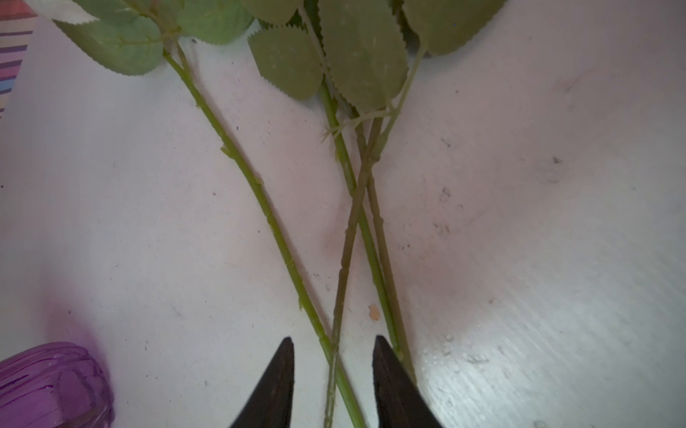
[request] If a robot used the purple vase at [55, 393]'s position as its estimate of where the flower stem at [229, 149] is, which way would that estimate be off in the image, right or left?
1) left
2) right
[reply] 1
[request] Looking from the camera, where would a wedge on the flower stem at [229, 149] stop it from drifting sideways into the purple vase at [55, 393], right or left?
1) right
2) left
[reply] 2
